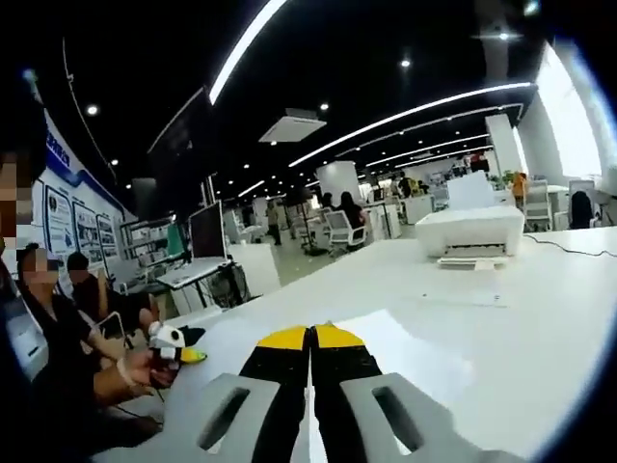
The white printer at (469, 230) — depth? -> 0.534 metres
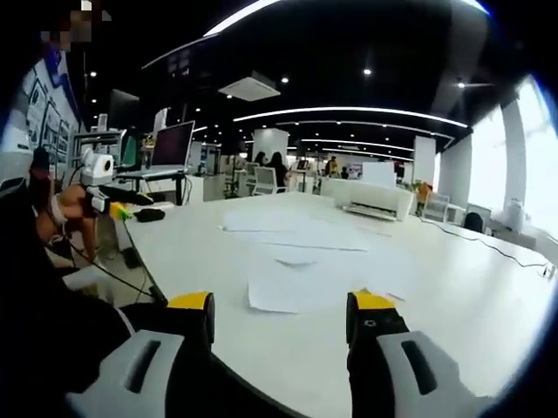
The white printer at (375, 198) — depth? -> 0.821 metres
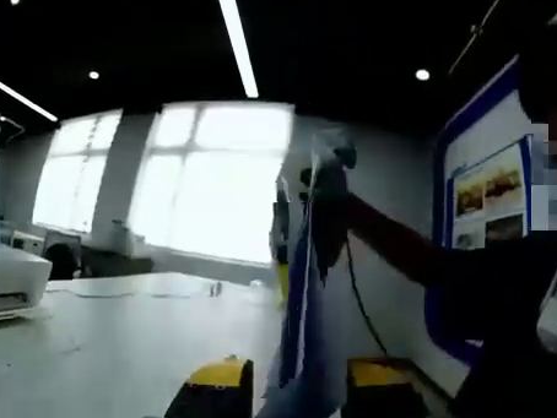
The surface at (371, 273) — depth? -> 2.210 metres
